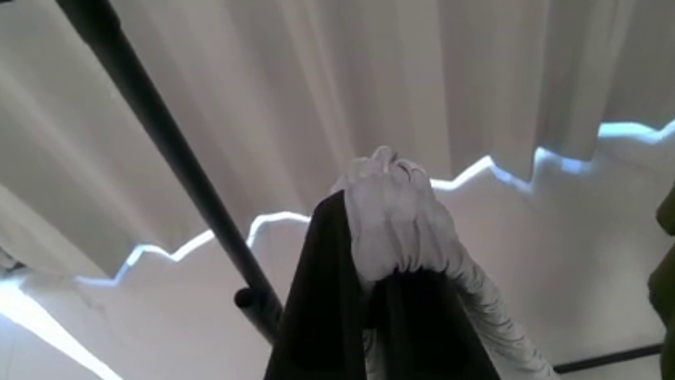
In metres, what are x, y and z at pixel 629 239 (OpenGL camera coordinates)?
(0.716, -0.124, -1.302)

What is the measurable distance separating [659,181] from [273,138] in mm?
1003

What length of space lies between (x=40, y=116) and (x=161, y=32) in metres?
0.333

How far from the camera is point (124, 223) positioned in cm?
141.8

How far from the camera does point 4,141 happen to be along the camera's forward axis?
112.1cm

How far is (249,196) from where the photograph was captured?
1456mm

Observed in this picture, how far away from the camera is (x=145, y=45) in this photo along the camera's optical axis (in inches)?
39.99

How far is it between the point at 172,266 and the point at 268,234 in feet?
0.985

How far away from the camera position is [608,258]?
1.284 m

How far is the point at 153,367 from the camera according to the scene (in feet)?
4.363

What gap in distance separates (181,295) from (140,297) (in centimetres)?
13.3

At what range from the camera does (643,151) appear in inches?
56.91

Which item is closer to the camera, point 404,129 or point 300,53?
point 300,53

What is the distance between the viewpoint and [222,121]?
1227 mm

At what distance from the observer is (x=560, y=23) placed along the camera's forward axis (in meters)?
1.107

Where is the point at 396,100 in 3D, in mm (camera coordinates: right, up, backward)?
(138, 210, -1253)

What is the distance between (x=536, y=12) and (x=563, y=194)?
53.7 centimetres

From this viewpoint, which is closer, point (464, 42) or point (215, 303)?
point (464, 42)

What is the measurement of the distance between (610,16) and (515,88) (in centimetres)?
23.1

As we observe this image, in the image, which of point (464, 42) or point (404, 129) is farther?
point (404, 129)

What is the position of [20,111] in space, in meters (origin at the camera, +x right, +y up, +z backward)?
(-0.677, 0.168, -1.080)
